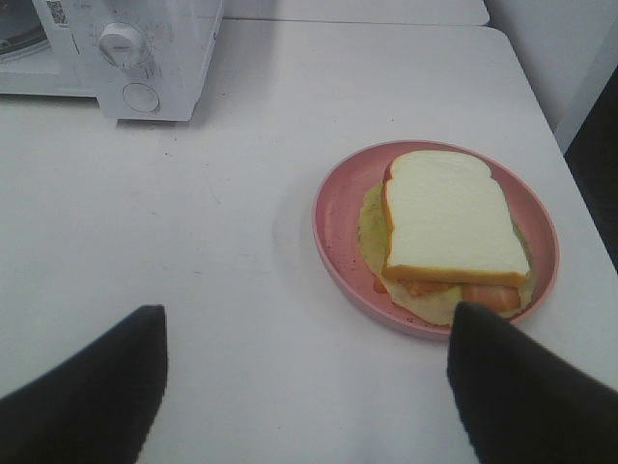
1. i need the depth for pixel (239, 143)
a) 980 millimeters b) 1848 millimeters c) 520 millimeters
c
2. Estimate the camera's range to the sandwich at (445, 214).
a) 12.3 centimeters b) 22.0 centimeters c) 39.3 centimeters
c
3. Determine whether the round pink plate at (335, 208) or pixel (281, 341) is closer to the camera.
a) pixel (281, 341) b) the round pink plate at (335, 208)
a
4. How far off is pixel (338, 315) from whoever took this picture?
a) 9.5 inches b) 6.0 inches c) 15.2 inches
c
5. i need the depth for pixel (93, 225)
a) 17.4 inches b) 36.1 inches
a
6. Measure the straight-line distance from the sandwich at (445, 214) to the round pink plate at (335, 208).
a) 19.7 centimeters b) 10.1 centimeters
b
